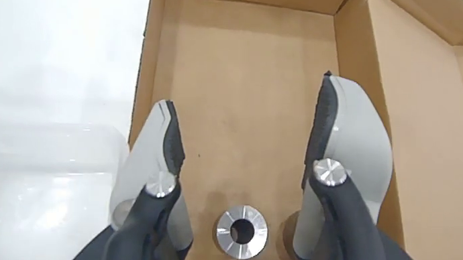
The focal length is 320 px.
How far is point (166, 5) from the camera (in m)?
0.35
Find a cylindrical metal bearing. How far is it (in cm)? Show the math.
Location: (242, 229)
Opposite edges: (241, 206), (241, 259)
Apparent size = 259 − 206 = 53 px
Real size ≈ 4.2 cm
Distance from the camera = focal length × real size / apparent size = 320 × 4.2 / 53 = 25.4 cm
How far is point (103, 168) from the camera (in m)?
0.28
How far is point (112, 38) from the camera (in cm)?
33.3
